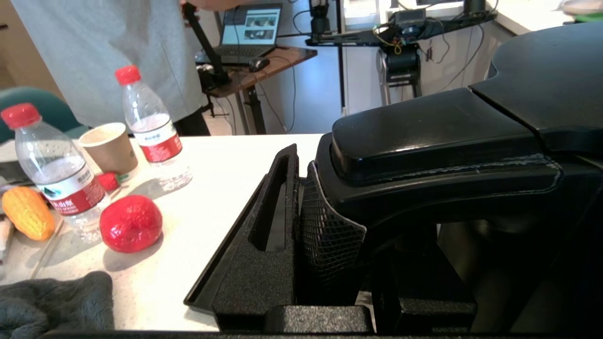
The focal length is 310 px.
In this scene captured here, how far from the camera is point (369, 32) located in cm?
128.3

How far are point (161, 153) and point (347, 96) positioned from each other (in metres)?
1.44

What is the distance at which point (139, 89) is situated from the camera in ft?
1.51

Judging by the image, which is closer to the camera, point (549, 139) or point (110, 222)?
point (549, 139)

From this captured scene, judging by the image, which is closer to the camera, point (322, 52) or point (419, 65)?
point (419, 65)

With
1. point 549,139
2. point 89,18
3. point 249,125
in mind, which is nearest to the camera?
point 549,139

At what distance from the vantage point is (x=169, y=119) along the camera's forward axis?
501 mm

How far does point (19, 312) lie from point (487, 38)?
5.248ft

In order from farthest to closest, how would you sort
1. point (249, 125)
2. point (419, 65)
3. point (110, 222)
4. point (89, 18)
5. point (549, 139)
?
point (249, 125) > point (419, 65) > point (89, 18) > point (110, 222) > point (549, 139)

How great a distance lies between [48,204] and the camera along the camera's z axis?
1.751 ft

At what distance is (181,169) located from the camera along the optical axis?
538 mm

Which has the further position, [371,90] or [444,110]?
[371,90]

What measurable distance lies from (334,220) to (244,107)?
1.57 metres

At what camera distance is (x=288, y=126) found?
6.401 feet

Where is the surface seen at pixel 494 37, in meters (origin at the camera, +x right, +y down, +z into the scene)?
(0.772, -0.544, 1.211)

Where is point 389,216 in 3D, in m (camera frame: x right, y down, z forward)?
(0.020, 0.010, 0.070)

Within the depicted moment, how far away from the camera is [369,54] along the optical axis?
157.5 centimetres

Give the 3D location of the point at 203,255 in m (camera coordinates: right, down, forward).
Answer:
(-0.136, 0.113, 0.421)

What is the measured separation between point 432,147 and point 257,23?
1561 mm

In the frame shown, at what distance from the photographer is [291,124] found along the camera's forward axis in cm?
193.3

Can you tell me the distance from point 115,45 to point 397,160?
84.3 centimetres

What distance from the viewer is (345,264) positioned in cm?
8.0

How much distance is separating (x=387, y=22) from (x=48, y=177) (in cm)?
126.1
